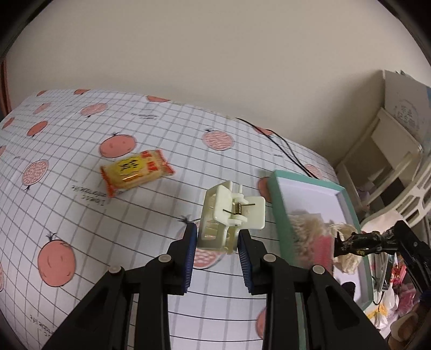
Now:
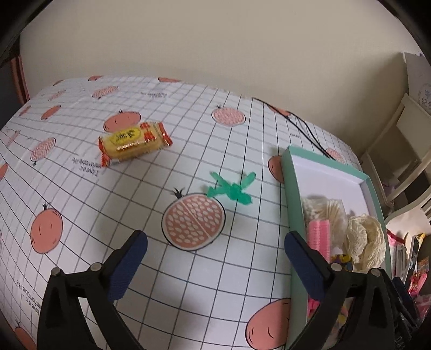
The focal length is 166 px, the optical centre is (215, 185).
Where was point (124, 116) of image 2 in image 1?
[119, 139]
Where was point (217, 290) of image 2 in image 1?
[229, 297]
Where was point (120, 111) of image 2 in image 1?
[114, 133]
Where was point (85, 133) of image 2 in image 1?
[80, 157]
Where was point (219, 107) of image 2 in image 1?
[208, 130]
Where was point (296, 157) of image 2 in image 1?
[281, 179]
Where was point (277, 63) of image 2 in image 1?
[261, 84]
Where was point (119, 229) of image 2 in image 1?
[137, 257]
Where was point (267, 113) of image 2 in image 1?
[252, 134]
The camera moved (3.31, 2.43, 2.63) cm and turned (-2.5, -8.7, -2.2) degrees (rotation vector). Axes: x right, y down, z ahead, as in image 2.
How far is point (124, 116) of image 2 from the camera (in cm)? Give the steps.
Match in image 1: (119, 139)
Lens distortion: too large to triangulate
Depth: about 24.2 cm
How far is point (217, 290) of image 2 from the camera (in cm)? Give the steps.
Match in image 1: (229, 297)
Lens distortion: too large to triangulate
Depth: about 13.0 cm
